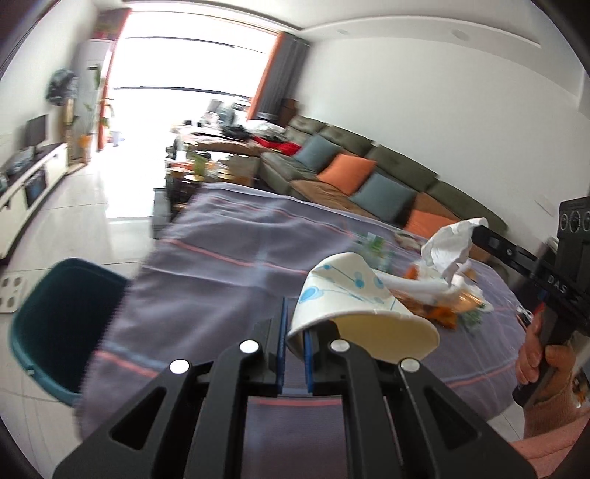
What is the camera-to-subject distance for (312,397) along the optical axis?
0.156 m

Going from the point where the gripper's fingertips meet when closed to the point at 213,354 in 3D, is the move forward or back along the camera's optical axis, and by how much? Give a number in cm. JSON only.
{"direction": "forward", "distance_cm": 2.6}

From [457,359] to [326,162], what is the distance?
2155 millimetres

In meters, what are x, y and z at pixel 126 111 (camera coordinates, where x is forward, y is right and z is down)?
(2.807, -3.206, -2.523)

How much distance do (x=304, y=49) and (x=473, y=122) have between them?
10.080ft

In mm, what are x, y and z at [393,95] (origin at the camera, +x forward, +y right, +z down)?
(1853, 1026, -1571)

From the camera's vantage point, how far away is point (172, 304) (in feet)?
0.589

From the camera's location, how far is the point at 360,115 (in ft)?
7.391

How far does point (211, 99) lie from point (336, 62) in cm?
204.5

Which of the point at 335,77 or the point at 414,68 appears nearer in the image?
the point at 414,68

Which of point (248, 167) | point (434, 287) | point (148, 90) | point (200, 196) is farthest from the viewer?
point (148, 90)

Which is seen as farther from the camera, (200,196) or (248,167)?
(248,167)

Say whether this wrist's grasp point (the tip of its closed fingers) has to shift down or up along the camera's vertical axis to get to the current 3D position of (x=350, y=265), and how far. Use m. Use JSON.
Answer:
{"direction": "up", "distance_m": 0.021}

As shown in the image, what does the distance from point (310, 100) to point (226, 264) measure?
3.500 meters

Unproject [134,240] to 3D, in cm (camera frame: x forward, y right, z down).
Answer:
(122.6, -106.9, -3.2)

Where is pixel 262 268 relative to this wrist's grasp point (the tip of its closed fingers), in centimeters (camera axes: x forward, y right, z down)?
(13.1, -3.9, -0.8)

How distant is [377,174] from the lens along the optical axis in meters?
1.759

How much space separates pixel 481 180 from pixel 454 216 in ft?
1.475

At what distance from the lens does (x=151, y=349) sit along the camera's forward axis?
13.5cm

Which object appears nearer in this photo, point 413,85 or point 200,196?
point 200,196

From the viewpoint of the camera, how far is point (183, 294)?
0.193 m

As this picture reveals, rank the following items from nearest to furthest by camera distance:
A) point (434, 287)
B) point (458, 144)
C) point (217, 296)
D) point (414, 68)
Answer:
point (217, 296)
point (434, 287)
point (458, 144)
point (414, 68)

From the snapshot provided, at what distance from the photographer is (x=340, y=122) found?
251.5cm

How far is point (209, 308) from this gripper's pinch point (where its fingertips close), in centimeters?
10.1

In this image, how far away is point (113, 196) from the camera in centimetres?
150.5

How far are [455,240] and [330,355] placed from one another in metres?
0.175

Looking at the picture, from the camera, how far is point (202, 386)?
0.062 meters
